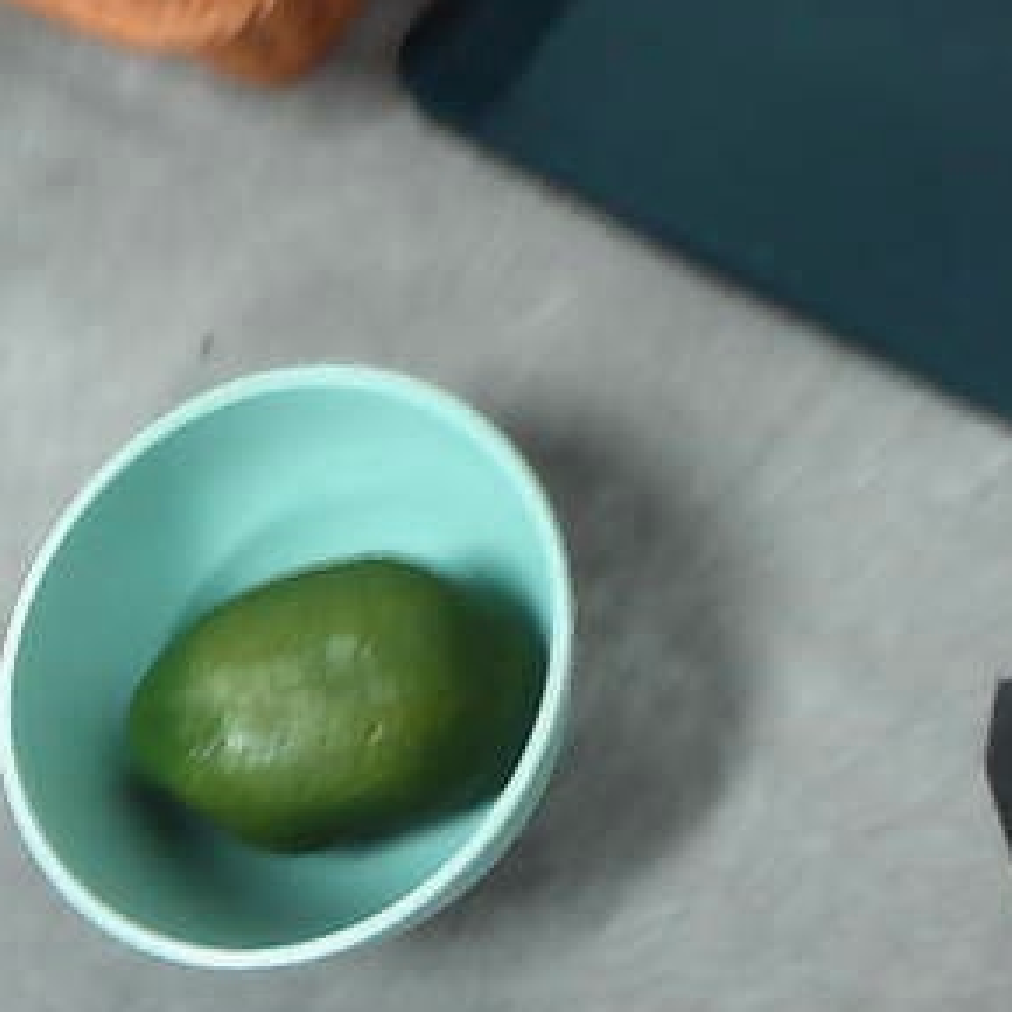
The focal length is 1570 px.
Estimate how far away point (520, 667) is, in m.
0.314
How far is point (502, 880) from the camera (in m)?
0.327
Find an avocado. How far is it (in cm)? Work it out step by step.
Location: (320, 702)
Opposite edges: (294, 572), (374, 841)
Span in pixels = √((374 − 294)² + (841 − 572)²) = 281 px
True span ≈ 5.5 cm
Depth = focal length × true span ÷ span in pixels = 1570 × 5.5 ÷ 281 = 30.7 cm
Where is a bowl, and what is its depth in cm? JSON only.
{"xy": [106, 583], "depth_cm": 33.9}
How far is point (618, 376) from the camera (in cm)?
37.3
